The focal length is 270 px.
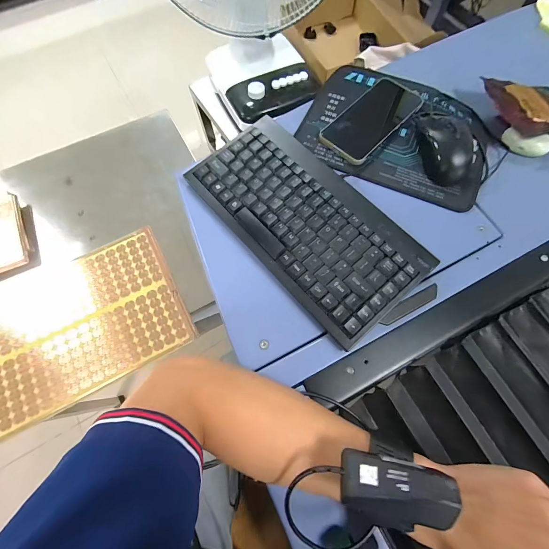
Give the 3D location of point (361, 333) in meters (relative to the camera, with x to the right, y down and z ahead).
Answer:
(0.092, 0.061, 0.288)

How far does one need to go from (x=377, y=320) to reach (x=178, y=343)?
431 mm

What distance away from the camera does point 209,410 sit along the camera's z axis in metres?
0.217

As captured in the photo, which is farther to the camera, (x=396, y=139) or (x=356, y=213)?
(x=396, y=139)

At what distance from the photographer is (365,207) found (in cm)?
33.1

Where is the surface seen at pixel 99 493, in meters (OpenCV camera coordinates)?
(-0.088, 0.110, 0.138)

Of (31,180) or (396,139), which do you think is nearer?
(396,139)

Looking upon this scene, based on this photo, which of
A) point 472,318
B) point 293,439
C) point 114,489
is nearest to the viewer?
point 114,489

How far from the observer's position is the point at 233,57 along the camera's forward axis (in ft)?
2.484

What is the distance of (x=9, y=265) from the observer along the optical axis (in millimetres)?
620

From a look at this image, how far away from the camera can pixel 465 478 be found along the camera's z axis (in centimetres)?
21.0

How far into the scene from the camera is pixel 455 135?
0.347 metres

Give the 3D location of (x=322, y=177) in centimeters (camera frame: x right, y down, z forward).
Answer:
(6.0, -12.2, 34.4)

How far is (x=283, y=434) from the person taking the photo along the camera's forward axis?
22.2 centimetres

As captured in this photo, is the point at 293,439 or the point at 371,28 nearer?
the point at 293,439

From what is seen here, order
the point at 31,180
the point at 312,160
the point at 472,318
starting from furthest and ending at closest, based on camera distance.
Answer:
the point at 31,180 > the point at 312,160 > the point at 472,318

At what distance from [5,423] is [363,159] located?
78.9 centimetres

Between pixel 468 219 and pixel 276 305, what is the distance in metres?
0.272

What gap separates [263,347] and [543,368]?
32.9cm

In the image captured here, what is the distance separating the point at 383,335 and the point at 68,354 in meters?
0.609

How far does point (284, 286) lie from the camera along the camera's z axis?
311mm

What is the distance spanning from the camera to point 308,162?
35.1cm

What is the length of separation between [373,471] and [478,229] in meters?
0.315
